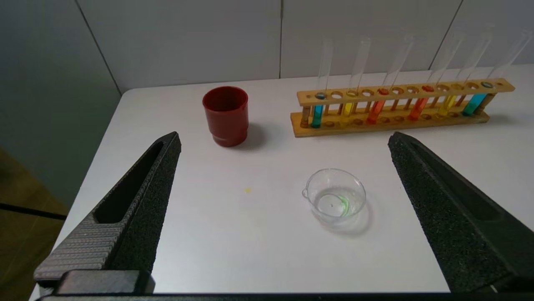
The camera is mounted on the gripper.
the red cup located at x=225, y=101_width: 0.072 metres
